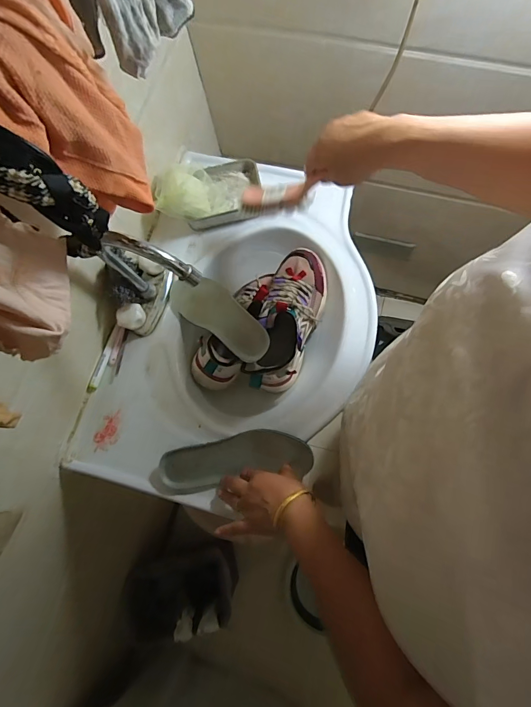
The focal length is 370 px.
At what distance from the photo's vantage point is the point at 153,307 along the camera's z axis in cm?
62.5

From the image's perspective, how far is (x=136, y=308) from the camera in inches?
23.60

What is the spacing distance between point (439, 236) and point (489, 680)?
99.5cm

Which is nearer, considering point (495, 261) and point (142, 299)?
point (495, 261)

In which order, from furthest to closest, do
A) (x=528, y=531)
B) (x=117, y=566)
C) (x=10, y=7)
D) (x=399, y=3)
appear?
(x=117, y=566), (x=399, y=3), (x=10, y=7), (x=528, y=531)

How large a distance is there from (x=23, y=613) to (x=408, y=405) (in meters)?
0.802

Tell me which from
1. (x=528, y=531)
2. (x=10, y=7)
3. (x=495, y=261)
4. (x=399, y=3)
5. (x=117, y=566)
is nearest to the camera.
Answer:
(x=528, y=531)

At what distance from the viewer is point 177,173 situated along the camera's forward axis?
615 mm

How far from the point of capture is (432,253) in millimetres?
997

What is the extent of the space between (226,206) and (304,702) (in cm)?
130.4

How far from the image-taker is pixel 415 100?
2.061ft

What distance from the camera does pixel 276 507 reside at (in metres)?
0.438

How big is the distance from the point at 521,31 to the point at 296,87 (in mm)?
347

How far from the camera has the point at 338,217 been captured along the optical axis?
61.9cm

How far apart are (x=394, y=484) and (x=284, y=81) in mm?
715

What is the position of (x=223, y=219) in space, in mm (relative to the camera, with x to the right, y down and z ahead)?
(-72, -239, 662)

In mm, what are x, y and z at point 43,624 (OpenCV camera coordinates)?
(-414, 508, 732)

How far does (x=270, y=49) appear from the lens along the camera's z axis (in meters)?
0.614

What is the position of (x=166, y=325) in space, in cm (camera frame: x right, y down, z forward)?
(-16.3, -4.8, 63.4)

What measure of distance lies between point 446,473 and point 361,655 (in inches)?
8.76

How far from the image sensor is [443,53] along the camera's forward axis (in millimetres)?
545

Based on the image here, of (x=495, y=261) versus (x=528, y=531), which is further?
(x=495, y=261)

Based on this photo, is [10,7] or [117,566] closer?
[10,7]
